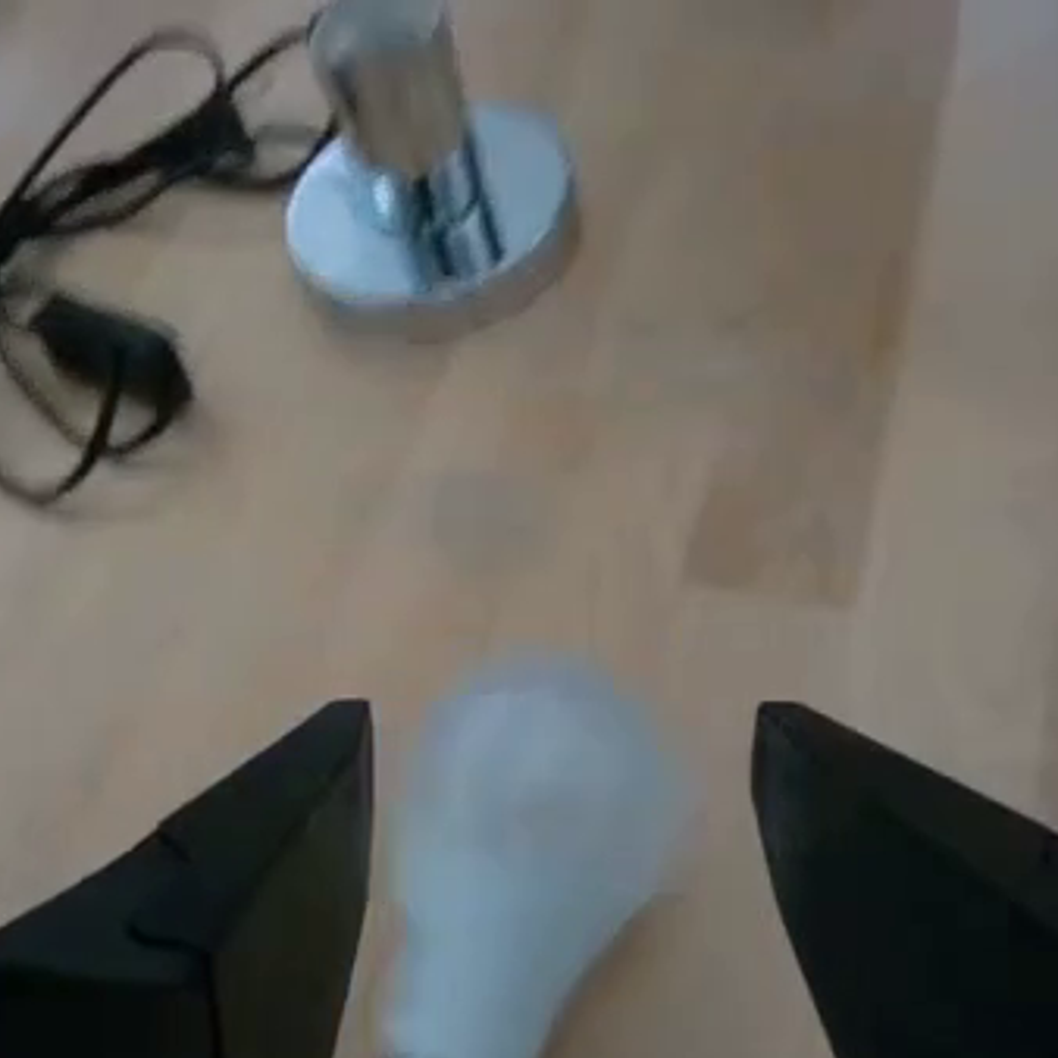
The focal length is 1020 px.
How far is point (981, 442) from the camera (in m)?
0.272
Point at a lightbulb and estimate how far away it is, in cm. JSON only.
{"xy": [536, 831], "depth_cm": 21.5}
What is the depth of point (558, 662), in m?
0.259
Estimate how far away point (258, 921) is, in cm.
6.8
